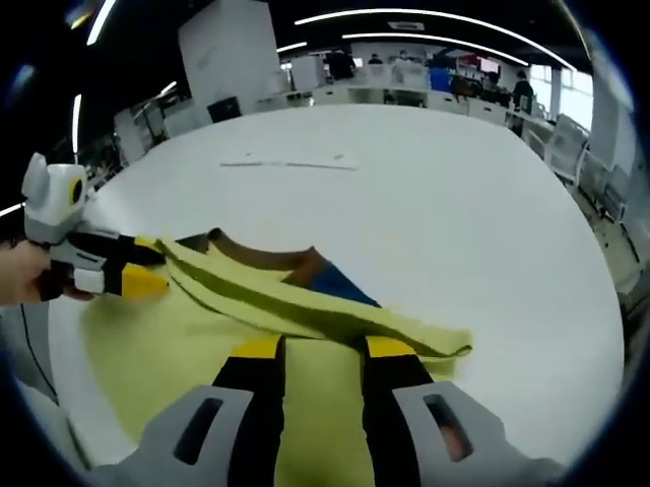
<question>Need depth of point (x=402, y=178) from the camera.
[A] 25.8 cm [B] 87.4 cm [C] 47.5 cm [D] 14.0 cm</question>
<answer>A</answer>
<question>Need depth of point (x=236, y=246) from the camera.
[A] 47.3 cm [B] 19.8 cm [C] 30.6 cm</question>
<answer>B</answer>
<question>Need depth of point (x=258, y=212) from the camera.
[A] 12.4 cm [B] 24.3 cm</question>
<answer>B</answer>
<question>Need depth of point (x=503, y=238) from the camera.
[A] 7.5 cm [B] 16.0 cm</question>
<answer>B</answer>
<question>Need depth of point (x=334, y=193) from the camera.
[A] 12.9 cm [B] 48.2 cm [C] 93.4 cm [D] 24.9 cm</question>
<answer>D</answer>
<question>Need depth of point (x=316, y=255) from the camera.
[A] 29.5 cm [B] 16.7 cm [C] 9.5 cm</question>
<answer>B</answer>
